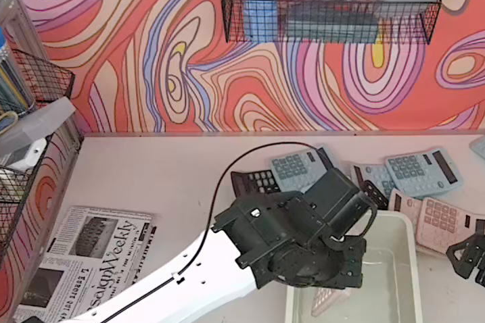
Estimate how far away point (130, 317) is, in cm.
43.4
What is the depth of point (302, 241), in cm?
47.2
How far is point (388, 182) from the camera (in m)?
1.107
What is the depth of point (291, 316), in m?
0.778
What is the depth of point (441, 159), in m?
1.140
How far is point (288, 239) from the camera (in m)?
0.468
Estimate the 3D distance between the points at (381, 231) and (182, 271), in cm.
52.6
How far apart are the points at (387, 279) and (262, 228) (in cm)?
55.2
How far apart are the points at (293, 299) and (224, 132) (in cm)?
58.9
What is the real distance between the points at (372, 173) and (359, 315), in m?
0.337
